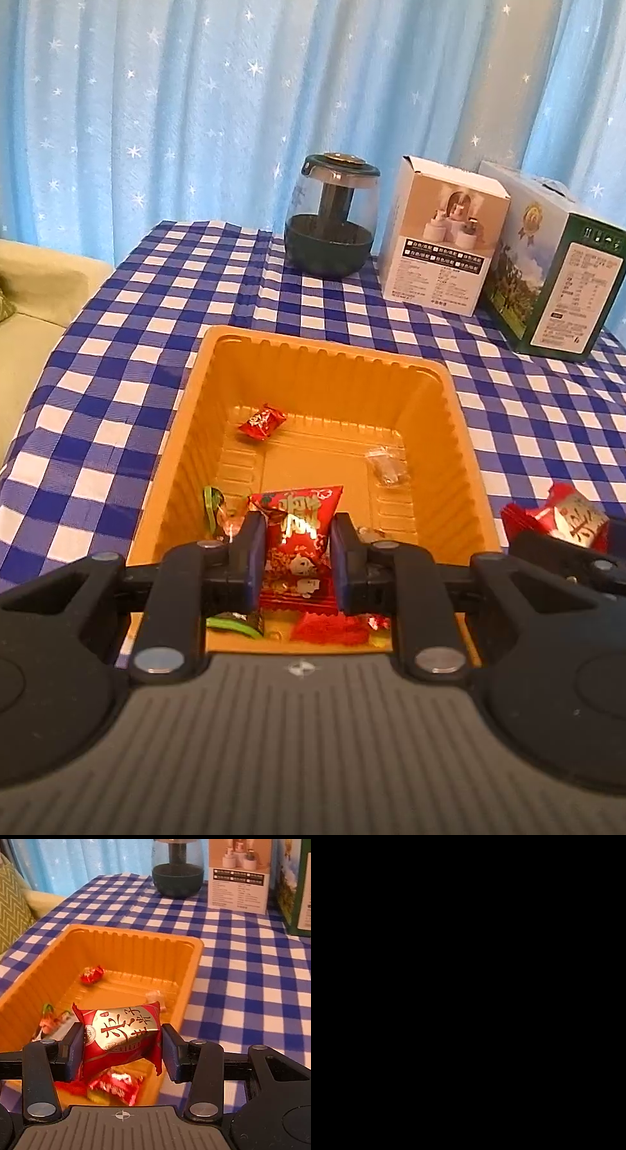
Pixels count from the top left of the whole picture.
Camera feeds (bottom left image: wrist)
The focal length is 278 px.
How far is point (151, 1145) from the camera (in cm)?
4.7
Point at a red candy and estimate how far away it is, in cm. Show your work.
Position in the image: (91, 974)
Edge pixels: (80, 980), (104, 971)
Span in pixels = √((104 - 80)² + (980 - 971)²) = 26 px
Actual span ≈ 3.8 cm
Distance = focal length · actual span / span in pixels = 278 · 3.8 / 26 = 40.6 cm
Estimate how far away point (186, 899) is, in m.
0.625
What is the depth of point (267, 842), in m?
0.449
